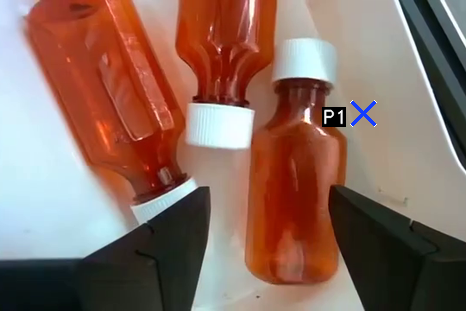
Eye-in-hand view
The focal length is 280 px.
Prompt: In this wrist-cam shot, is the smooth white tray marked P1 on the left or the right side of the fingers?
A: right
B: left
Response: A

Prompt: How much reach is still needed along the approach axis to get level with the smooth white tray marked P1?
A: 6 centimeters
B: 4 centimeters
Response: B

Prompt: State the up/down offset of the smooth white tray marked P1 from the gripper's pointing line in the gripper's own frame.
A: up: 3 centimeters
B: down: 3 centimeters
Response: A

